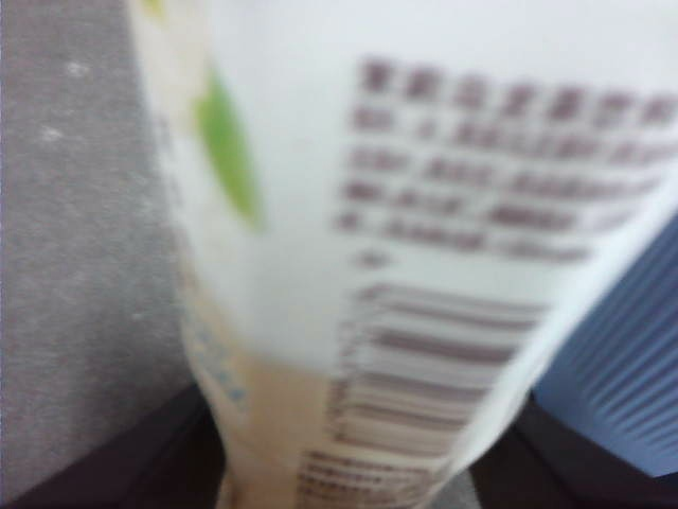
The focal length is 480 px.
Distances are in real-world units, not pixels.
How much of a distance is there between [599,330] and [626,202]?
11.2 cm

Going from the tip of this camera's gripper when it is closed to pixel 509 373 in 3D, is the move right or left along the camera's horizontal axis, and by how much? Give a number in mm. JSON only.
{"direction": "right", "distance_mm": 18}

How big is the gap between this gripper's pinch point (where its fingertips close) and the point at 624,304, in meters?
0.079

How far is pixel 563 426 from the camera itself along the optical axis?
0.085 metres

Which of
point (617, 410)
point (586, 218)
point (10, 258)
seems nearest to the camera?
point (586, 218)

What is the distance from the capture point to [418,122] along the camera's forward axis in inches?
1.77

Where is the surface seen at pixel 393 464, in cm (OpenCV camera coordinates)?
(0.6, 2.9, 6.7)

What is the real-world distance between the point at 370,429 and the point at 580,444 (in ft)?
0.131

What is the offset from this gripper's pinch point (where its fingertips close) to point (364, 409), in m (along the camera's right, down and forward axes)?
(0.001, -0.010, -0.063)

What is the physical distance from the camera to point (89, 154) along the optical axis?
0.836 feet

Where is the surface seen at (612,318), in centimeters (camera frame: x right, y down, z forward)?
(7.7, 1.8, 14.0)

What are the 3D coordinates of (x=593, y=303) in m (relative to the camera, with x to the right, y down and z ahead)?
(0.076, 0.015, 0.149)

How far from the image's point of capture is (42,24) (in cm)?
33.3

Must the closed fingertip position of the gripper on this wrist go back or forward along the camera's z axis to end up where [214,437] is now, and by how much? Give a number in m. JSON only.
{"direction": "back", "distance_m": 0.020}

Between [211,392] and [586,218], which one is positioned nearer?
[586,218]

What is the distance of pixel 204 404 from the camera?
3.68 inches

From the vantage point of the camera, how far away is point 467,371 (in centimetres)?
5.6

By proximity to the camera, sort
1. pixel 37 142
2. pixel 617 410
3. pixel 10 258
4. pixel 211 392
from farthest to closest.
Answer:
pixel 37 142, pixel 10 258, pixel 617 410, pixel 211 392

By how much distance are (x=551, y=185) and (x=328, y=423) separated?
0.040m

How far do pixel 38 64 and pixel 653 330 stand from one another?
35.4 centimetres

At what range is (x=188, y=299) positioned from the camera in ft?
0.201

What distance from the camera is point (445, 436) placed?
64 mm

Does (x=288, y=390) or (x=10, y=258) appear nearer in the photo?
(x=288, y=390)

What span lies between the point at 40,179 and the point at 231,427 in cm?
22.1

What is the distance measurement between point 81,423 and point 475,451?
0.485ft

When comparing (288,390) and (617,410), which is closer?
(288,390)

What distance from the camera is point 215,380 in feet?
0.222
